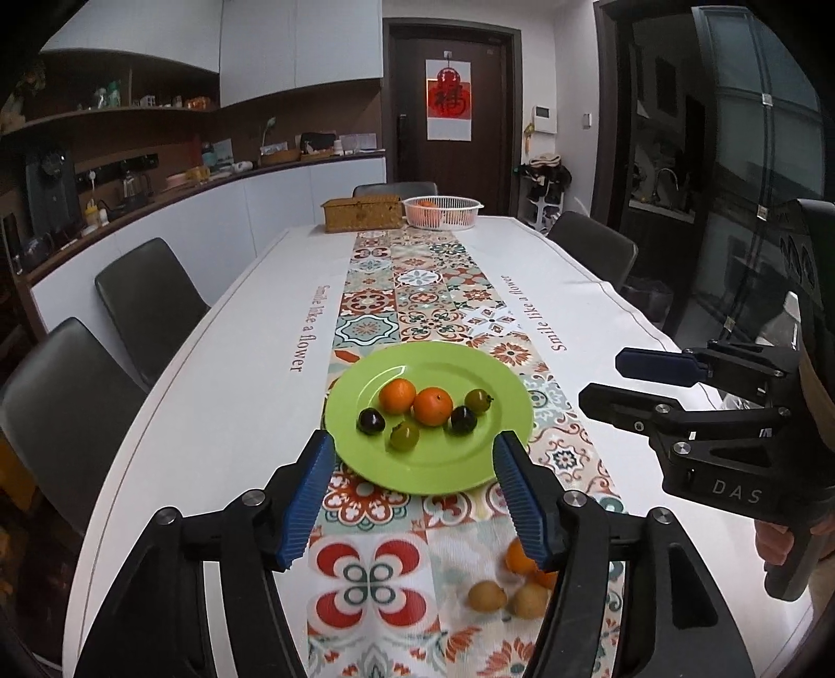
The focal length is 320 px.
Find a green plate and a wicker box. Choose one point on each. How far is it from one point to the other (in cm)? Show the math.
Green plate: pixel (443, 470), depth ≈ 27.5 cm
Wicker box: pixel (362, 213), depth ≈ 94.4 cm
Offset across the image ≈ 58.5 cm
Depth offset = 94.4 − 27.5 = 66.9 cm
Total distance = √(offset across the image² + depth offset²) = √(58.5² + 66.9²) = 88.9 cm
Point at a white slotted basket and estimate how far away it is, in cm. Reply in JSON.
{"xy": [459, 222], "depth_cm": 95.2}
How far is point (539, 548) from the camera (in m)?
0.07
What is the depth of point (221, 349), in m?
0.46
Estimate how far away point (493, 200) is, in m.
2.26
